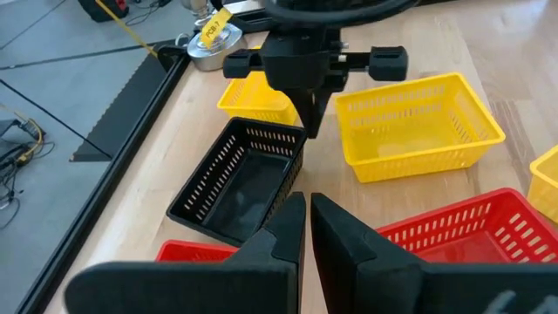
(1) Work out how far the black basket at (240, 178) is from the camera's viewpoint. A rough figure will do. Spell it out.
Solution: Fifteen inches
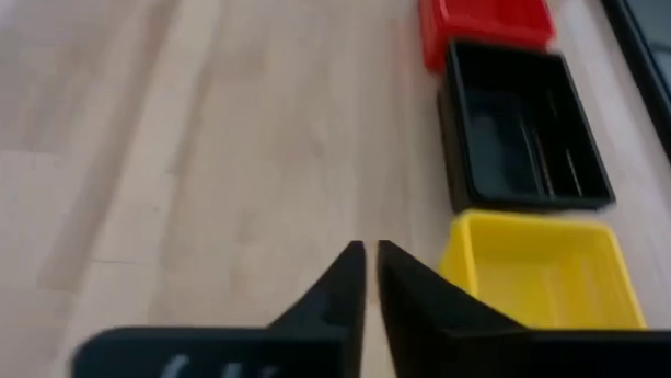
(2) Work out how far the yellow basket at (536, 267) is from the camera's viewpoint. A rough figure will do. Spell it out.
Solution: Eleven inches
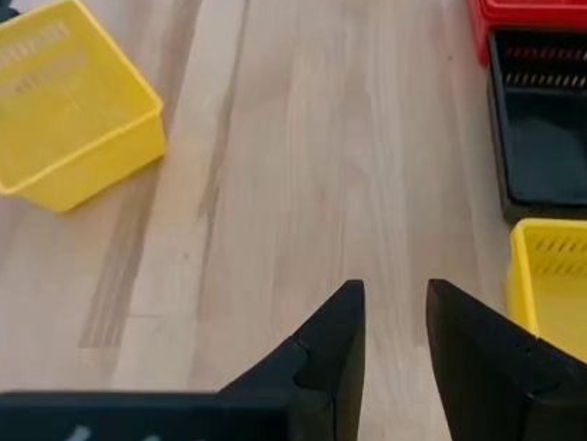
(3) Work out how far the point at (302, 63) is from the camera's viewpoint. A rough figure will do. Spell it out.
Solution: Sixteen inches
